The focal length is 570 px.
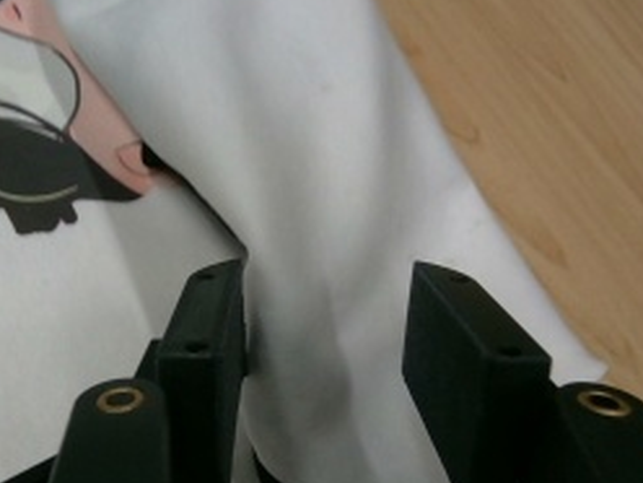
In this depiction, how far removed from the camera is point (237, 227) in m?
0.122

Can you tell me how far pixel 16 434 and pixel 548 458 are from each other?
0.322 feet

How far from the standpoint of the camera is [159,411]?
0.063 m

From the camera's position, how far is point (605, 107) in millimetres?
237

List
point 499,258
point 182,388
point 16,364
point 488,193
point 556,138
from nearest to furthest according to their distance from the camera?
point 182,388 → point 16,364 → point 499,258 → point 488,193 → point 556,138

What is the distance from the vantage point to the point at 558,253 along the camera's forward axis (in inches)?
7.37

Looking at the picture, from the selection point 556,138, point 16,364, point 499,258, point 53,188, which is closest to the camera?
point 16,364

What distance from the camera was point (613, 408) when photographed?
70 mm

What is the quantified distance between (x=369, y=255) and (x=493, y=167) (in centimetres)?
8.9

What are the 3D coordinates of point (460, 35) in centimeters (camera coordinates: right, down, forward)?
(5.4, -8.1, 23.1)

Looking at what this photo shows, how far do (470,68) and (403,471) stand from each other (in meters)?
0.163

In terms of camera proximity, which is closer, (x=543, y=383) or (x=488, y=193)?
(x=543, y=383)

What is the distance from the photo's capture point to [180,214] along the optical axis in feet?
0.478

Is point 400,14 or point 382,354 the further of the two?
point 400,14

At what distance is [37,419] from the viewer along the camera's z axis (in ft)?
0.362

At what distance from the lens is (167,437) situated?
2.35 inches

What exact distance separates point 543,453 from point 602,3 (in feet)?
0.889

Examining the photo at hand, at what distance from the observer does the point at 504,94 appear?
22.0cm

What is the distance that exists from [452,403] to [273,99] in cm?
8.4

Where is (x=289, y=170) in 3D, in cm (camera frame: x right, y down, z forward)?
(-0.8, -1.6, 12.8)

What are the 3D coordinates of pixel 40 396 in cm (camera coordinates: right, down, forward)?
(-5.9, 3.3, 11.3)

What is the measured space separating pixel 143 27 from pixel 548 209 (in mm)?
139

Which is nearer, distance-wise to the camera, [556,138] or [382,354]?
[382,354]
